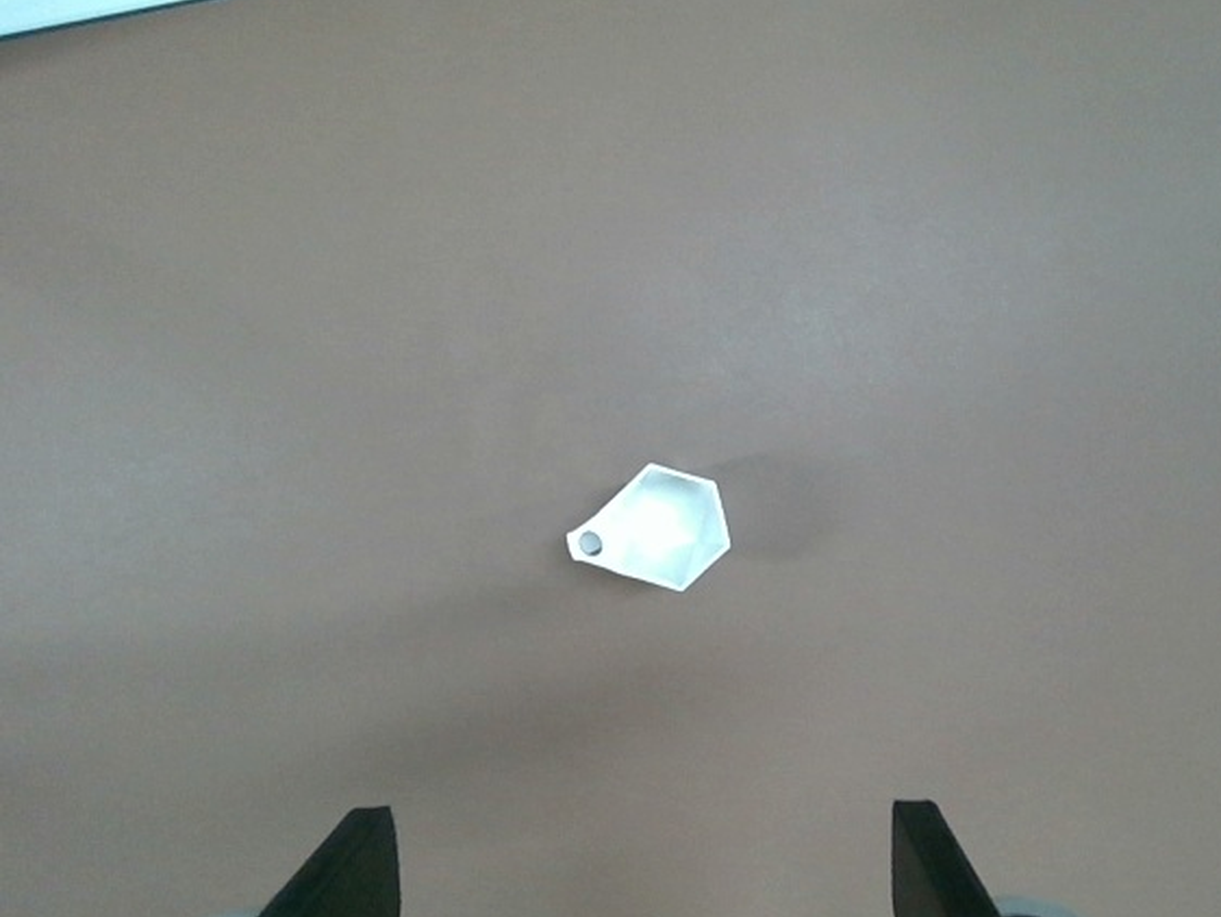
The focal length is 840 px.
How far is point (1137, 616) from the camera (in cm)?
65.8
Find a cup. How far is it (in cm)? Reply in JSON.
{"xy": [652, 526], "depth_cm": 63.5}
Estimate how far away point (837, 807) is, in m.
0.679
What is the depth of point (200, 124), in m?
0.625
